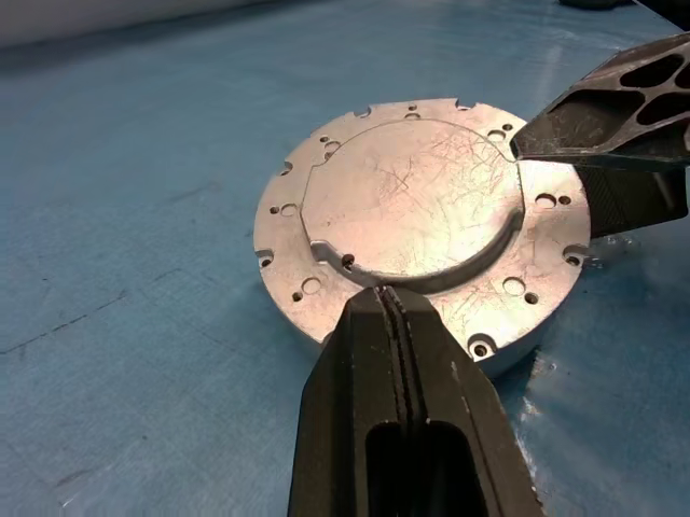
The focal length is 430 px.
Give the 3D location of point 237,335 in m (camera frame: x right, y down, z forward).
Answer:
(-0.036, 0.024, 0.140)

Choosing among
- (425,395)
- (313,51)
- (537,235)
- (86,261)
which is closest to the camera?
(425,395)

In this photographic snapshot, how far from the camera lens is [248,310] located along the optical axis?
148mm

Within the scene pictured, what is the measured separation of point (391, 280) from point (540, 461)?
0.060 meters

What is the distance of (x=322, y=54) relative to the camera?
39.5 centimetres

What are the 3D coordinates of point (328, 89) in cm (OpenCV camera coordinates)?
(-1.4, -13.0, 32.1)

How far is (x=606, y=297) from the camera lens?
151 millimetres

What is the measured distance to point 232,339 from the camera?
138 millimetres

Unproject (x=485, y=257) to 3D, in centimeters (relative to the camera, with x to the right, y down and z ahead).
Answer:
(3.6, -0.1, 11.0)

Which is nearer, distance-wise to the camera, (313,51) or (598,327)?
(598,327)

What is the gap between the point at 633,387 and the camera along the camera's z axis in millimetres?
123

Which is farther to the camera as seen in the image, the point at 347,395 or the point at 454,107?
the point at 454,107

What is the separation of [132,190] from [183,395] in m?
0.130

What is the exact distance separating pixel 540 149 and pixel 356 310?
61 millimetres

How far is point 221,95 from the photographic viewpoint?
1.030 ft

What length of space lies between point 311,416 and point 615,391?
0.103 m

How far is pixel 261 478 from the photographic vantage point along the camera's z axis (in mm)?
104

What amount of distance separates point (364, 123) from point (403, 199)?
0.041m

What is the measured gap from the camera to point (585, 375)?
0.127 meters

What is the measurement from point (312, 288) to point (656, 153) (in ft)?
0.284

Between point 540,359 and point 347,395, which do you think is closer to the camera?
point 347,395

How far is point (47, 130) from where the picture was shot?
26.6cm

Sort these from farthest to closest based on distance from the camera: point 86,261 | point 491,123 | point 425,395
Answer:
point 86,261, point 491,123, point 425,395
